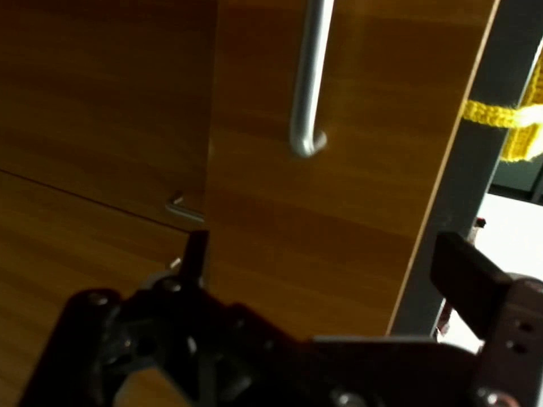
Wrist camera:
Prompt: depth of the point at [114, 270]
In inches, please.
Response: 23.5 in

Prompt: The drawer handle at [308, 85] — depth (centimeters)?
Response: 15.5 cm

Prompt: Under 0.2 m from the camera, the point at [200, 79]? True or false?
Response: False

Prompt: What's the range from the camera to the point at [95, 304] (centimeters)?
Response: 10.0 cm

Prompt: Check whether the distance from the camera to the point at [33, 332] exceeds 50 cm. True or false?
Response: True

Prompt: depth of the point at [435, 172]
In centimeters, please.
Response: 18.0 cm

